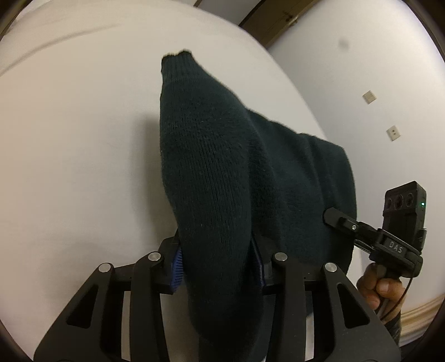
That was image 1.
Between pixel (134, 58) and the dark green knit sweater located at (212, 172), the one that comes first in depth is the dark green knit sweater located at (212, 172).
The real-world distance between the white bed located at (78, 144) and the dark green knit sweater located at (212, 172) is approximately 16.2 cm.
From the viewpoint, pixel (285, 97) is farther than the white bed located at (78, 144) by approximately 43.8 cm.
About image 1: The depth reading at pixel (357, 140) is 99.5 cm.
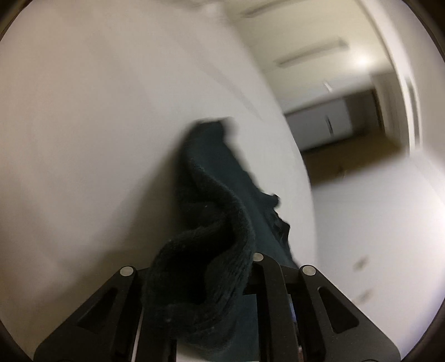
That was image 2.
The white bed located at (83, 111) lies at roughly 8.3 cm from the camera.
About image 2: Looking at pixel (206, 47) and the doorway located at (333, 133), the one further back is the doorway located at (333, 133).
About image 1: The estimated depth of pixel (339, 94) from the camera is 108.8 cm.
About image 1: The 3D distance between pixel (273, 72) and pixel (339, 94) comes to 89.2 cm.
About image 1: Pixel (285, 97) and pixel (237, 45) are 38.8 cm apart.
